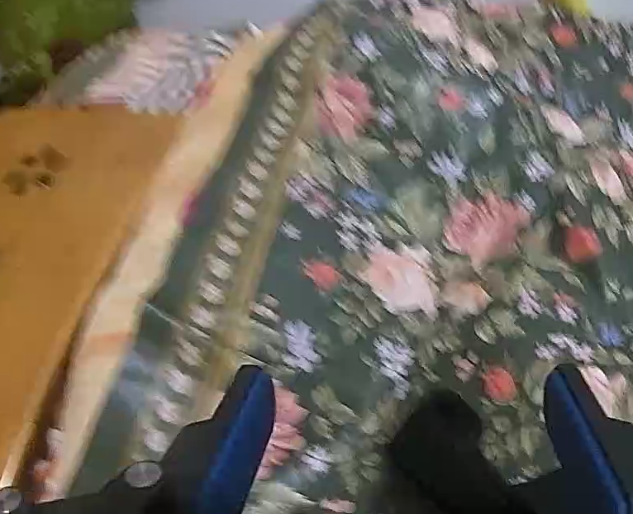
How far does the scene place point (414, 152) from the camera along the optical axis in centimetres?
38.5

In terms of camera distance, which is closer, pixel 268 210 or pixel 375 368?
pixel 375 368

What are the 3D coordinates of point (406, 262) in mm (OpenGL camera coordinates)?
(62, -4, -347)

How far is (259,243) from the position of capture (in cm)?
33.4

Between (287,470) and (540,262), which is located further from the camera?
(540,262)

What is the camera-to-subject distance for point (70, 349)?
342 millimetres

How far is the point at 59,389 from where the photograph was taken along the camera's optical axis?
32.9cm

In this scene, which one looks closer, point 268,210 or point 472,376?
point 472,376

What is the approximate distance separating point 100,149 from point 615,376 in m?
0.497

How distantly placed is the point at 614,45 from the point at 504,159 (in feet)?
0.721

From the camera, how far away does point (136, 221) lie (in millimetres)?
412

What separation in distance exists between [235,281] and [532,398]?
18.7 cm

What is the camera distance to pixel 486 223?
1.151 feet

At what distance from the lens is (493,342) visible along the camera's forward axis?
0.853ft

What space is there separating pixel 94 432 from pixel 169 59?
568 millimetres

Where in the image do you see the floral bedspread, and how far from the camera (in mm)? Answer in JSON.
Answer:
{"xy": [573, 209], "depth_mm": 314}

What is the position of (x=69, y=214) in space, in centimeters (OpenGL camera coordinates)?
(-23.0, 3.7, -42.9)

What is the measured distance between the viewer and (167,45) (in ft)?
2.292
